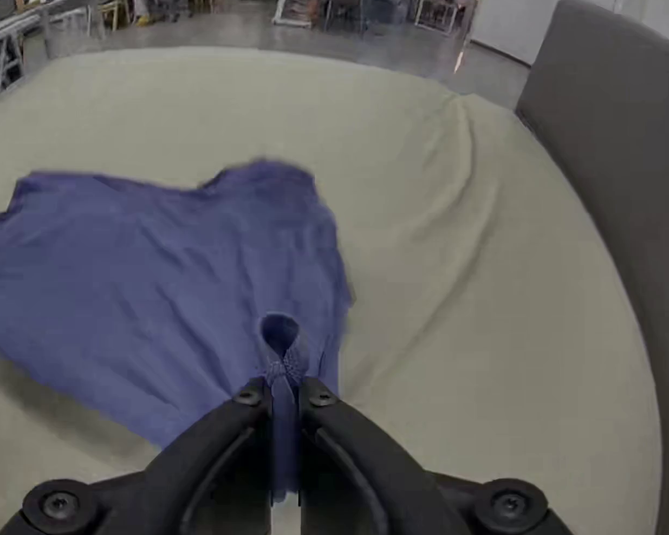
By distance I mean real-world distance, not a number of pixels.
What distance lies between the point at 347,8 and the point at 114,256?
4520mm

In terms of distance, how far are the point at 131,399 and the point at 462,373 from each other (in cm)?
32.0

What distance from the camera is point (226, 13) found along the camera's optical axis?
342.8 cm

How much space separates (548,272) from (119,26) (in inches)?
211.00

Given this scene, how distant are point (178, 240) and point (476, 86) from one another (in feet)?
12.66

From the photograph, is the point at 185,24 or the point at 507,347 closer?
the point at 507,347

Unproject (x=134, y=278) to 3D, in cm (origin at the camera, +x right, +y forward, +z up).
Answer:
(-16.6, 22.1, -1.1)

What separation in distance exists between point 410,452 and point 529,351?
0.686 feet

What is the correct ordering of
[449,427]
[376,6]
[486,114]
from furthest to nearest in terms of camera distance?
1. [376,6]
2. [486,114]
3. [449,427]

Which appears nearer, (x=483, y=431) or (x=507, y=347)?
(x=483, y=431)

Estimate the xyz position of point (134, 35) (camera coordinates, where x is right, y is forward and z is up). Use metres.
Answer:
(-2.396, 2.521, 2.928)

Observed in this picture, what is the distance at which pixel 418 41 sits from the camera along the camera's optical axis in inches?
152.03

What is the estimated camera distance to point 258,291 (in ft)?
1.00

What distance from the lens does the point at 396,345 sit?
1.049ft

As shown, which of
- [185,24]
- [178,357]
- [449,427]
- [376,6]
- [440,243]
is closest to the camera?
[178,357]

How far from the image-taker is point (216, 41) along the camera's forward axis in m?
2.44

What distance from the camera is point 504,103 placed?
2.85m

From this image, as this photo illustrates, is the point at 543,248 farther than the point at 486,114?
No

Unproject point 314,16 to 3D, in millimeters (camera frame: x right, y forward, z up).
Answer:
(-112, 3002, 3122)

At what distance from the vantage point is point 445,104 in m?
0.78

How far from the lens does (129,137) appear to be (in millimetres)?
445

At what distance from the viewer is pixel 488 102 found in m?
0.92

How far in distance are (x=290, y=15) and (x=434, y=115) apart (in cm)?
380.7
